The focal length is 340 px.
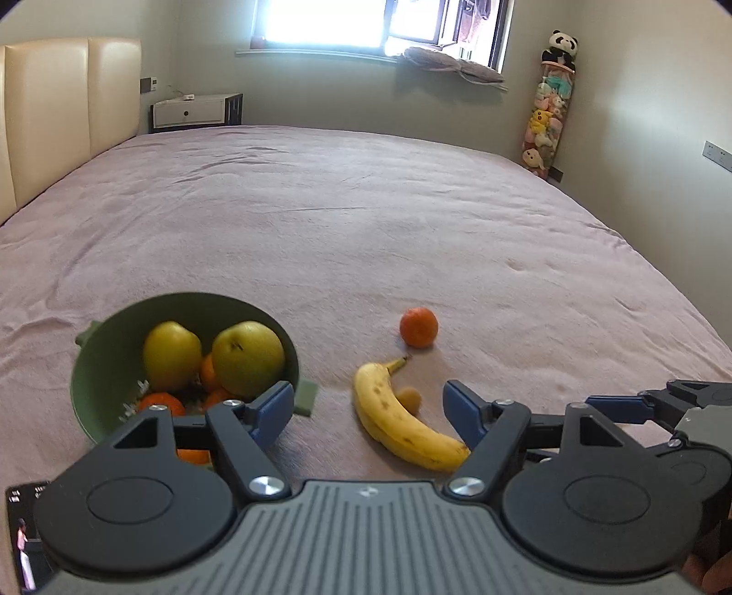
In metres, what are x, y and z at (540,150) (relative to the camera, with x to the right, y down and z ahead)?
(1.252, -1.138, 2.080)

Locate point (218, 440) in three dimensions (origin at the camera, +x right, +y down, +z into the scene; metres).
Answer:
(-0.038, 0.034, 0.077)

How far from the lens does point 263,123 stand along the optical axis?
1.929 meters

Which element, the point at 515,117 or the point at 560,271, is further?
the point at 515,117

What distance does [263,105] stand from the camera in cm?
185.6

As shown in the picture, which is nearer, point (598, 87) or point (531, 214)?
point (531, 214)

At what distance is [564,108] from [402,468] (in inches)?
102.06

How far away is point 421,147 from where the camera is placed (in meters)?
1.297

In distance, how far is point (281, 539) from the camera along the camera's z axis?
4.7 centimetres

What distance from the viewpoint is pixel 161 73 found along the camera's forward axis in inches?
55.39

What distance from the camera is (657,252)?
1.350m

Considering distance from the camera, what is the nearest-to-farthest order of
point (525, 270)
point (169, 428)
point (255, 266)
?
point (169, 428) → point (255, 266) → point (525, 270)

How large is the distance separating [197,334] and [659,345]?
0.721 m

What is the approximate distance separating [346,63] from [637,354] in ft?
7.194

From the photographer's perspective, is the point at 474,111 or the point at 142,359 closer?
the point at 142,359

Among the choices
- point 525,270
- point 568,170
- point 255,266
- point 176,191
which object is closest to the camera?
point 255,266

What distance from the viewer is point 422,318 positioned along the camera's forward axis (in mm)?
380

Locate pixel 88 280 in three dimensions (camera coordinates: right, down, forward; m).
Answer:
(-0.433, -0.041, 0.396)

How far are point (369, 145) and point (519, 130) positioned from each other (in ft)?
5.396

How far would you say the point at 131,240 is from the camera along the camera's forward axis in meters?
0.497

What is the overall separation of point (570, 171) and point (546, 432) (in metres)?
2.566

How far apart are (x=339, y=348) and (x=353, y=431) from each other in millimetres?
106

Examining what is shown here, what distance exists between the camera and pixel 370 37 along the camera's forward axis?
182.3 centimetres
